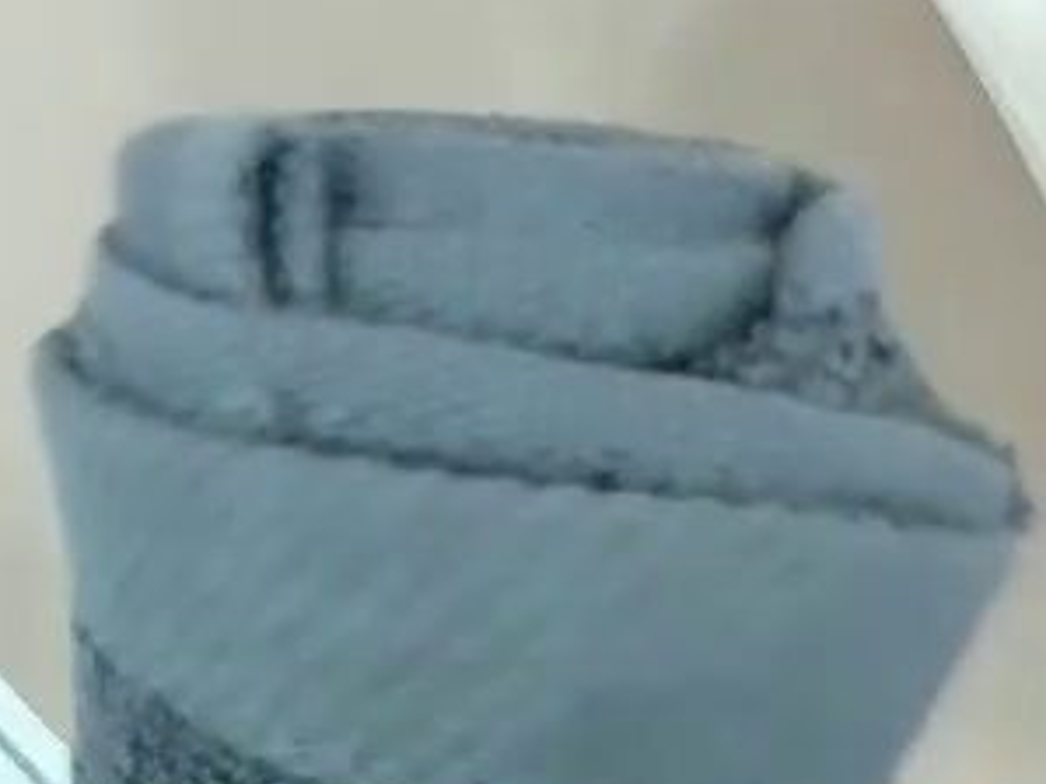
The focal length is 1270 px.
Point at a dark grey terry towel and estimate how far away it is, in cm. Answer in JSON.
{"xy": [540, 537], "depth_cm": 7.2}
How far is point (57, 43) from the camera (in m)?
0.285
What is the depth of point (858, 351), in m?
0.080
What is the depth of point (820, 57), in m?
0.281
